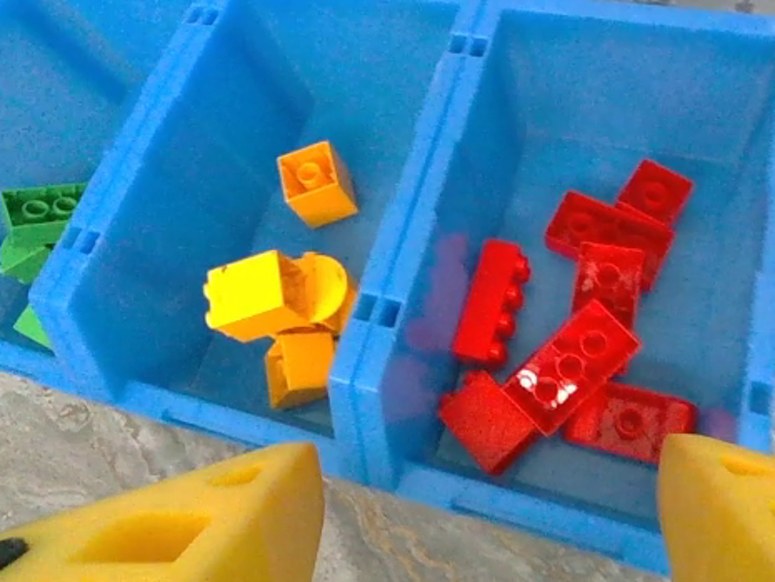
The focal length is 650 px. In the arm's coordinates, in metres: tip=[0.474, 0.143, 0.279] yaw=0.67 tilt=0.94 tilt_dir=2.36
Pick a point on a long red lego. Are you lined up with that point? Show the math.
Long red lego: pixel (494, 297)
Where the gripper would land if it went straight down: (567, 533)
Error right in the picture ≈ -0.031 m
Error up in the picture ≈ 0.112 m
Picture right, in the arm's axes = (cos(yaw), sin(yaw)) = (cos(0.67), sin(0.67)) = (0.784, 0.621)
Picture up, in the arm's axes = (-sin(yaw), cos(yaw)) = (-0.621, 0.784)
Move = error right × picture right + error up × picture up = -0.031 × (0.784, 0.621) + 0.112 × (-0.621, 0.784) = (-0.094, 0.069) m
Goal = tip + move = (0.474, 0.143) + (-0.094, 0.069) = (0.380, 0.212) m
Length of the move = √((-0.094)² + 0.069²) = 0.117 m
Lined up (within 0.02 m)? 0.117 ≥ 0.02, so no
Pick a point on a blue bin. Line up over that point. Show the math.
Blue bin: pixel (150, 80)
Where the gripper would land if it went straight down: (567, 533)
Error right in the picture ≈ -0.195 m
Error up in the picture ≈ 0.212 m
Picture right, in the arm's axes = (cos(yaw), sin(yaw)) = (cos(0.67), sin(0.67)) = (0.784, 0.621)
Picture up, in the arm's axes = (-sin(yaw), cos(yaw)) = (-0.621, 0.784)
Move = error right × picture right + error up × picture up = -0.195 × (0.784, 0.621) + 0.212 × (-0.621, 0.784) = (-0.285, 0.045) m
Goal = tip + move = (0.474, 0.143) + (-0.285, 0.045) = (0.189, 0.188) m
Length of the move = √((-0.285)² + 0.045²) = 0.289 m
Lined up to begin with (within 0.02 m)? 0.289 ≥ 0.02, so no
